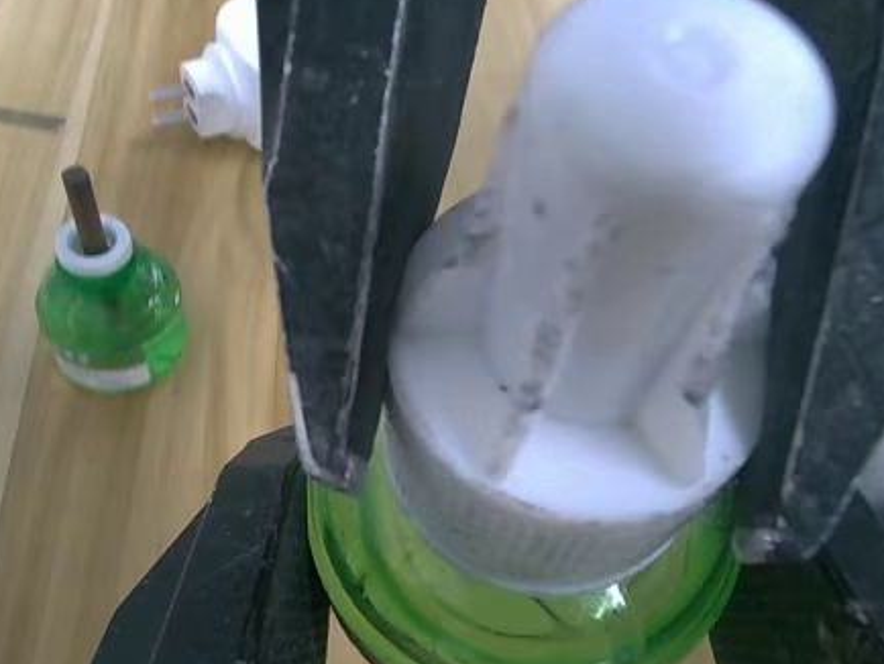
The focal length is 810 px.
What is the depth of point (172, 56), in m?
0.360
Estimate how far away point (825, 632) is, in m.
0.063
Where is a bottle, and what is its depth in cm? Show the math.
Pixel: (108, 310)
Endpoints: (45, 335), (144, 247)
Apparent size = sqrt((144 - 45)^2 + (335 - 247)^2) = 132 px
Real size ≈ 3.9 cm
Depth = focal length * real size / apparent size = 810 * 3.9 / 132 = 23.9 cm
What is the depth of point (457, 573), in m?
0.069
